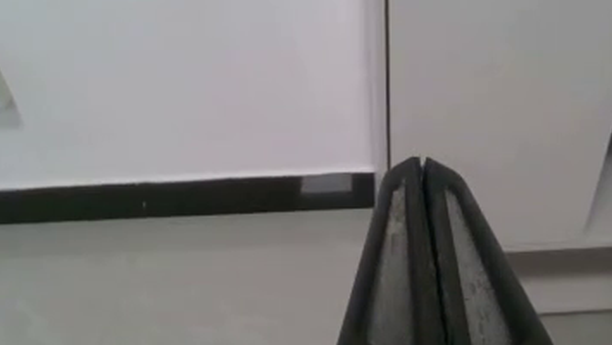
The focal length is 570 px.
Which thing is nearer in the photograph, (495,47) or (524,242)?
(495,47)

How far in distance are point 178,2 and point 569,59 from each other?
45.3cm

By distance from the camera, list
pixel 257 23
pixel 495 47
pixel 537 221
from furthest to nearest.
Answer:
1. pixel 257 23
2. pixel 537 221
3. pixel 495 47

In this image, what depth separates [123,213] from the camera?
858 mm

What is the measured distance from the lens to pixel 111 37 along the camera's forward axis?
723 mm

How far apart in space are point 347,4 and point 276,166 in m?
0.253

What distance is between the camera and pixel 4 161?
0.827 m

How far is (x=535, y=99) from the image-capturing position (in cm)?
48.9

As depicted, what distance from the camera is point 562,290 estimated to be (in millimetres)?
686

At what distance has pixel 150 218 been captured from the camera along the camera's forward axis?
2.828ft

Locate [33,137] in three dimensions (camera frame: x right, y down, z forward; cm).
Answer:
(-36.4, -4.6, 80.5)

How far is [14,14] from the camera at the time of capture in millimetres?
712

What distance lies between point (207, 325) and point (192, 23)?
1.218 ft

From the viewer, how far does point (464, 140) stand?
51.8 cm

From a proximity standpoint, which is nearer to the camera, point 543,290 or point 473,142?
point 473,142

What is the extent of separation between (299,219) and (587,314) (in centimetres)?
41.7

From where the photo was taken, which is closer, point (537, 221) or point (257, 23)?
point (537, 221)

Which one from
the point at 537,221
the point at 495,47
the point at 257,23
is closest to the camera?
the point at 495,47

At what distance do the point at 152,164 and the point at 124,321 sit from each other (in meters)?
0.221

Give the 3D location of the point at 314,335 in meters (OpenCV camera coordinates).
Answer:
(0.011, 0.201, 0.684)

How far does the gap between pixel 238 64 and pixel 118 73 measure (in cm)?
15.3

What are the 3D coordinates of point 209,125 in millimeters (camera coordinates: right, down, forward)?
(-128, -63, 785)

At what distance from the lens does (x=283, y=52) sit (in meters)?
0.722
